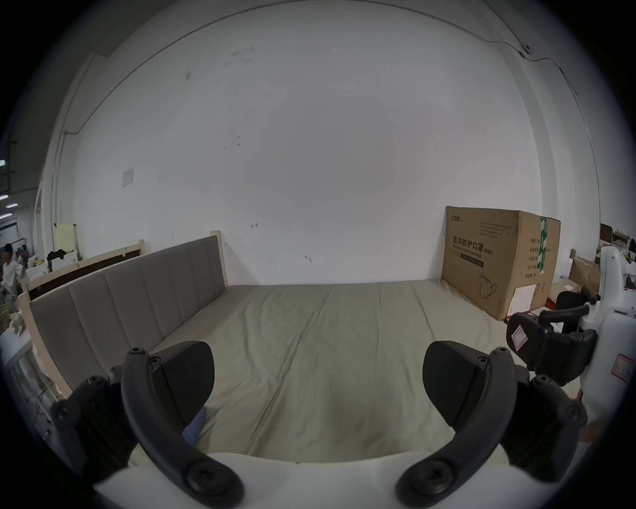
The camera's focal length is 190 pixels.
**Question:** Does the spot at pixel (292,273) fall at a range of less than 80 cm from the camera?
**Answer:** No

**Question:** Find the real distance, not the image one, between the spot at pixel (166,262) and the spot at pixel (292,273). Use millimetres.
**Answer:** 737 mm

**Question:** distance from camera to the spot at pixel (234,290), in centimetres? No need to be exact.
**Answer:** 111 cm

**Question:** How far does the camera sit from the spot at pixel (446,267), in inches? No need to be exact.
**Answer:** 43 in

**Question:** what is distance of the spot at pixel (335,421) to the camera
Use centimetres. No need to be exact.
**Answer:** 32 cm

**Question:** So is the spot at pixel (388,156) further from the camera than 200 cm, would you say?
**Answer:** No

